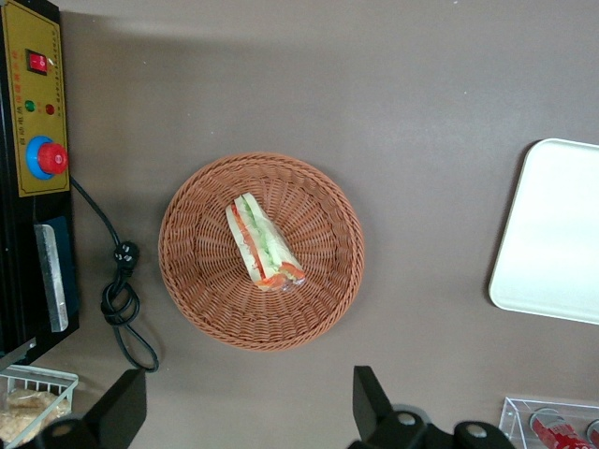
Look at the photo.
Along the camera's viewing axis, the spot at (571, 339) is 0.586 metres out.
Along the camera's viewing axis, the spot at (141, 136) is 0.550 metres out.
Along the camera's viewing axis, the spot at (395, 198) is 0.556 metres out.
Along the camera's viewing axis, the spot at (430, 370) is 0.604 metres out.
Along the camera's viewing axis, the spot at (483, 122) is 0.532 metres out.
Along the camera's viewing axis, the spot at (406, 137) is 0.540 metres out.
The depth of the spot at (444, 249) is 0.567 metres.
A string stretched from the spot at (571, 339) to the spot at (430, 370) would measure 0.230 metres.
